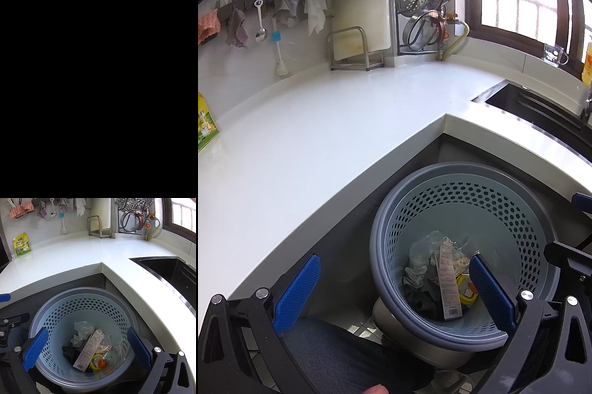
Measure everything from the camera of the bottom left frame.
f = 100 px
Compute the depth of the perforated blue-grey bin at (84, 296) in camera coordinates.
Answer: Somewhere near 304 mm.
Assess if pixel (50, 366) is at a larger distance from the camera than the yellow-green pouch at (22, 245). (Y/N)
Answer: N
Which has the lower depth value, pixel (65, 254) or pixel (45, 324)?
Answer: Pixel (45, 324).
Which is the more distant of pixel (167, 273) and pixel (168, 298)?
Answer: Pixel (167, 273).
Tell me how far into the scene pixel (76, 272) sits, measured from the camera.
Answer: Close to 260 mm.
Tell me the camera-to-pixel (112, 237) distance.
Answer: Roughly 567 mm.
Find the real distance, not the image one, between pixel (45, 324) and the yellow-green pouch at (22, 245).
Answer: Somewhere around 671 mm.
